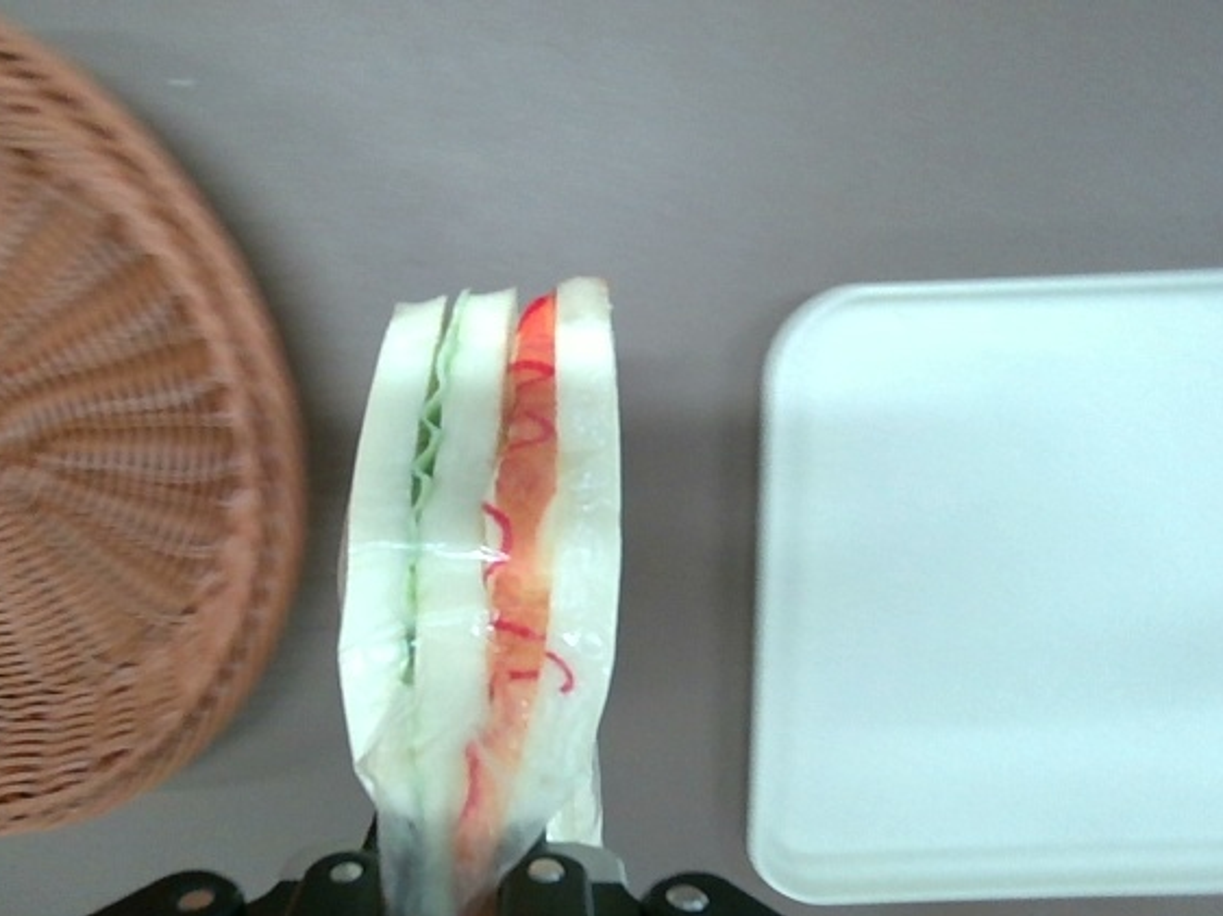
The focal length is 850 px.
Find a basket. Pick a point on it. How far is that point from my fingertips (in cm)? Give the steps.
Where the fingertips would meet: pixel (472, 804), depth ≈ 16.3 cm
Basket: pixel (72, 466), depth ≈ 31.9 cm
Ahead = object depth - fingertip depth = 31.9 - 16.3 = 15.6 cm
Right of the fingertips ≈ -16.4 cm
Down from the fingertips ≈ -7.8 cm
Distance = √(ahead² + right² + down²) = √(15.6² + (-16.4)² + (-7.8)²) = 23.9 cm
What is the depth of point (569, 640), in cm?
12.7
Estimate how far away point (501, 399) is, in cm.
14.3
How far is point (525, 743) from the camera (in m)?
0.124
